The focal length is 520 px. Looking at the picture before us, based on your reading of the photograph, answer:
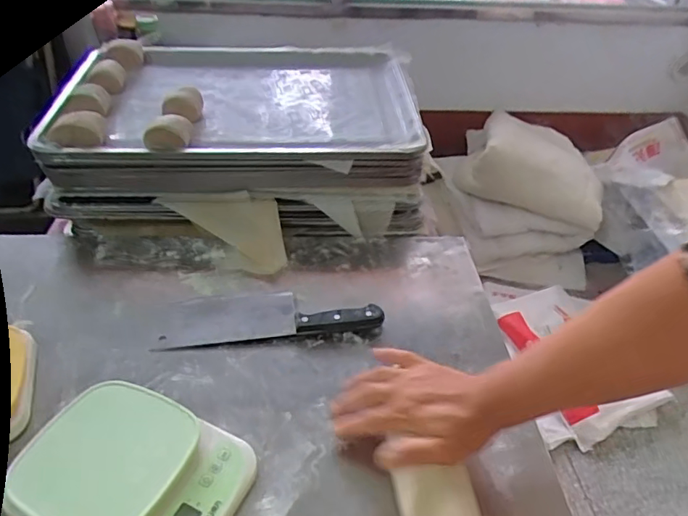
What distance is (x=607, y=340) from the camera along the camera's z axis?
1.366 ft

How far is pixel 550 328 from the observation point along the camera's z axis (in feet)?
5.268

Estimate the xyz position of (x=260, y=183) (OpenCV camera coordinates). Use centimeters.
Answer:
(-12.9, -11.5, 80.9)

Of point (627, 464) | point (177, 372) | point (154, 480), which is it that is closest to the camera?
point (154, 480)

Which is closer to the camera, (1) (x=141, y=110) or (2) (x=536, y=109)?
(1) (x=141, y=110)

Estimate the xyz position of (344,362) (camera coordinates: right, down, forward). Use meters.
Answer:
(0.001, 0.123, 0.615)

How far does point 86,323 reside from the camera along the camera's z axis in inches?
25.30

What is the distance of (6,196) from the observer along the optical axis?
5.800 feet

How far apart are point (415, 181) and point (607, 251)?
136.1 cm

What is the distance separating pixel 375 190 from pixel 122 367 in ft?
1.439

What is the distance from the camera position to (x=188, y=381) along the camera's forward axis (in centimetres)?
58.6

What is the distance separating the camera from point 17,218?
1.742 meters

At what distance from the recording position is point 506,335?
5.004ft

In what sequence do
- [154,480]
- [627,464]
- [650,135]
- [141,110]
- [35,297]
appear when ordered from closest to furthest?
1. [154,480]
2. [35,297]
3. [141,110]
4. [627,464]
5. [650,135]

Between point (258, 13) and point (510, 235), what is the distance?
1.293 m

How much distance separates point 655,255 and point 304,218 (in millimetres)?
1379

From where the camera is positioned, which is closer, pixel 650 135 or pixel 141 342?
pixel 141 342

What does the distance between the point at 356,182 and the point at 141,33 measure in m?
1.498

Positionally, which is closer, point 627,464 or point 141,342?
point 141,342

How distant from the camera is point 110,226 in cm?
83.4

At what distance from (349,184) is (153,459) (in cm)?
47.5

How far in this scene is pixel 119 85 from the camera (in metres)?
0.941

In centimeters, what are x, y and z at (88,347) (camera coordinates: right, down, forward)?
(-30.2, 10.6, 61.7)
